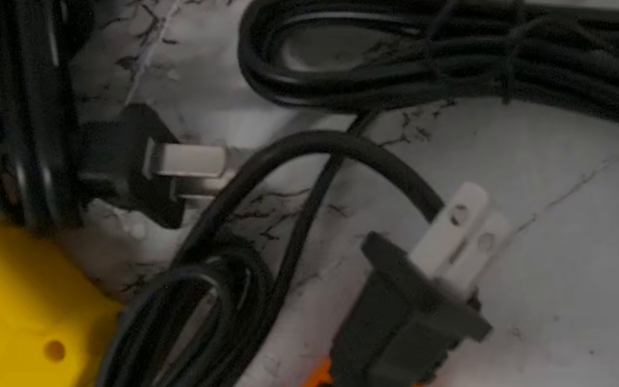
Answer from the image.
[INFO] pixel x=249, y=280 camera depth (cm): 12.0
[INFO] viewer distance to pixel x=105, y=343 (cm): 12.4
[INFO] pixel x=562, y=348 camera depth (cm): 11.2
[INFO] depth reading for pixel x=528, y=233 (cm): 11.4
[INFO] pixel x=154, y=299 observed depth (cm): 11.6
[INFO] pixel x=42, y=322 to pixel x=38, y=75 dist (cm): 4.8
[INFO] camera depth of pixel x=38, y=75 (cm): 11.8
